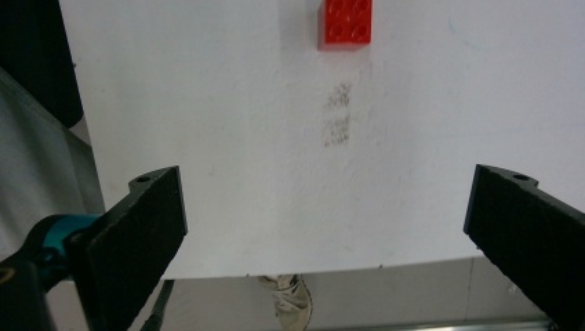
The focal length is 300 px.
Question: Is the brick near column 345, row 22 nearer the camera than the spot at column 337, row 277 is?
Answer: Yes.

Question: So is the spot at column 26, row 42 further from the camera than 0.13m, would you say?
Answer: Yes.

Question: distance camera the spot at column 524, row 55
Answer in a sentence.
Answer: From the viewpoint of this photo, the spot at column 524, row 55 is 0.257m away.

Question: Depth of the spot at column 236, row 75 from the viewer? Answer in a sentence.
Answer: The distance between the lens and the spot at column 236, row 75 is 0.244m.

